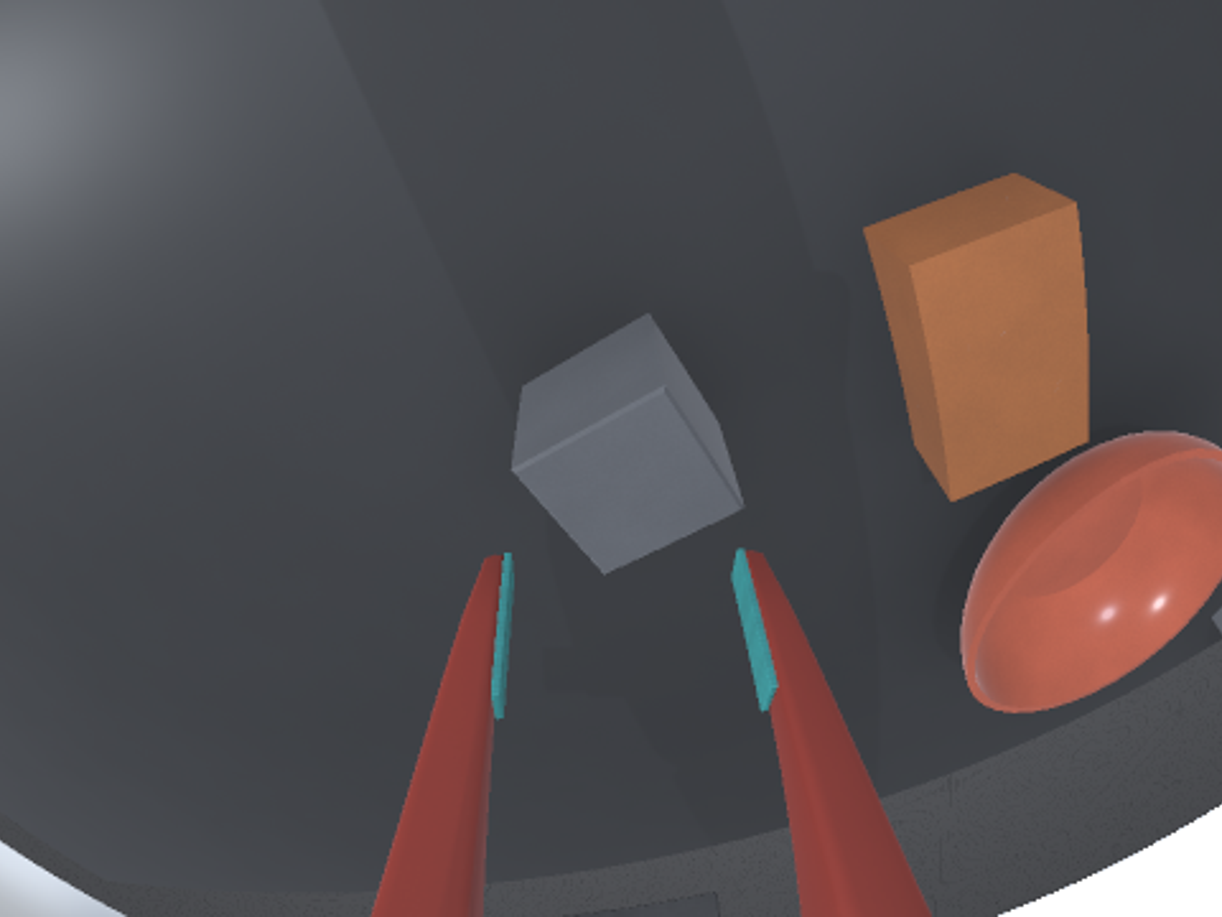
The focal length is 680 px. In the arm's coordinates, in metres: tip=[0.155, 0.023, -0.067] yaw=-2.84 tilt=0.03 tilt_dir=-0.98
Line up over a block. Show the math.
Block: at (989, 329)
Where the gripper would land: (622, 534)
Error right in the picture: about 0.079 m
Error up in the picture: about 0.047 m
Picture right, in the arm's axes = (cos(yaw), sin(yaw)) = (cos(-2.84), sin(-2.84)) = (-0.955, -0.297)
Picture up, in the arm's axes = (-sin(yaw), cos(yaw)) = (0.297, -0.955)
Move = error right * picture right + error up * picture up = 0.079 * (-0.955, -0.297) + 0.047 * (0.297, -0.955) = (-0.061, -0.068) m
New position = tip + move = (0.155, 0.023) + (-0.061, -0.068) = (0.094, -0.045) m
Length of the move = sqrt((-0.061)^2 + (-0.068)^2) = 0.091 m
Lined up to begin with (within 0.02 m)? 0.091 >= 0.02, so no
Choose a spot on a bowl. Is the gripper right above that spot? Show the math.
Bowl: at (1101, 569)
Where the gripper would land: (622, 534)
Error right in the picture: about 0.187 m
Error up in the picture: about -0.054 m
Picture right, in the arm's axes = (cos(yaw), sin(yaw)) = (cos(-2.84), sin(-2.84)) = (-0.955, -0.297)
Picture up, in the arm's axes = (-sin(yaw), cos(yaw)) = (0.297, -0.955)
Move = error right * picture right + error up * picture up = 0.187 * (-0.955, -0.297) + (-0.054) * (0.297, -0.955) = (-0.195, -0.004) m
New position = tip + move = (0.155, 0.023) + (-0.195, -0.004) = (-0.040, 0.019) m
Length of the move = sqrt((-0.195)^2 + (-0.004)^2) = 0.195 m
Lined up (within 0.02 m)? 0.195 >= 0.02, so no
